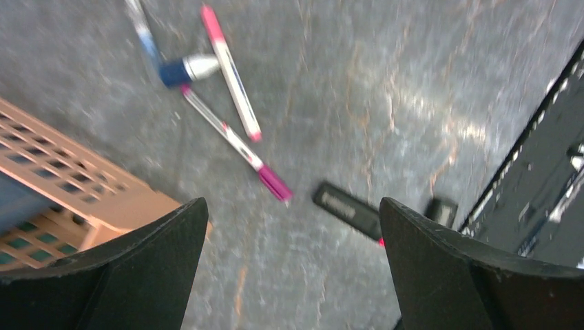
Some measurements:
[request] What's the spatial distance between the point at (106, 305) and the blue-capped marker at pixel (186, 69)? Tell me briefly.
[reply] It's about 8.9 inches.
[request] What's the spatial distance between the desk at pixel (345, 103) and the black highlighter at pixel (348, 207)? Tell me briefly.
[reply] It's about 3.8 inches.
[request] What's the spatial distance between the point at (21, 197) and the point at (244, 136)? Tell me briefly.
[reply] It's about 7.1 inches.
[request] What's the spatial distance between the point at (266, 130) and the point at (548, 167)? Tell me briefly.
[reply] It's about 10.6 inches.
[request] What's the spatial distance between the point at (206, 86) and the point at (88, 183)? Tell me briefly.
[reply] It's about 5.0 inches.
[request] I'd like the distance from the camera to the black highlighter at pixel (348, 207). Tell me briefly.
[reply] Maybe 10.9 inches.
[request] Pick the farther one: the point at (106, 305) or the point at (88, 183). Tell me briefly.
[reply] That's the point at (88, 183).
